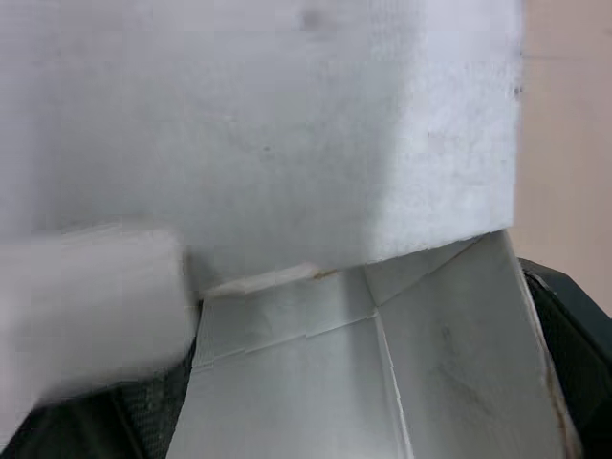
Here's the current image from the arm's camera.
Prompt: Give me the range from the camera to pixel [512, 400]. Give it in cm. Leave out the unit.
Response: 6.9

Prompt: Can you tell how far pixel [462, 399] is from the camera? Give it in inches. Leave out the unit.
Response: 3.3

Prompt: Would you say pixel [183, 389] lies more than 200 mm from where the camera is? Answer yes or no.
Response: no

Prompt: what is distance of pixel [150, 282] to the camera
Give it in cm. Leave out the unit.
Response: 5.6

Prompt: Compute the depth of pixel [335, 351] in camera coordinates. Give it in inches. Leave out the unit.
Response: 6.0

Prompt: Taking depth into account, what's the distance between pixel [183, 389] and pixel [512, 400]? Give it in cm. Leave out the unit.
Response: 6.0

